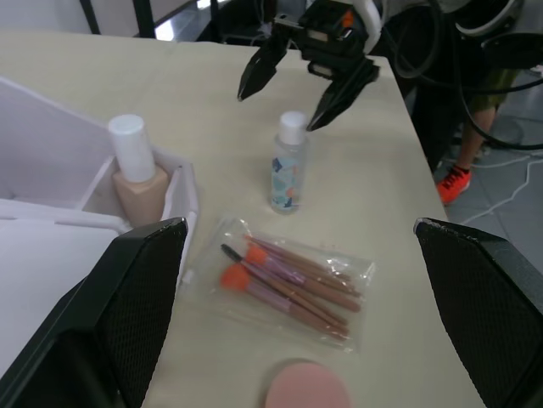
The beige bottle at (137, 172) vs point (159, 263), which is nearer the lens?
point (159, 263)

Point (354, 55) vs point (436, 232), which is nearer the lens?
point (436, 232)

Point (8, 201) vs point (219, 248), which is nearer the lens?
point (8, 201)

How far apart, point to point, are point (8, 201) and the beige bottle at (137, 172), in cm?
8.9 cm

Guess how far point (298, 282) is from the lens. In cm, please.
27.2 cm

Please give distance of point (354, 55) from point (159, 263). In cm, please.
25.7 cm

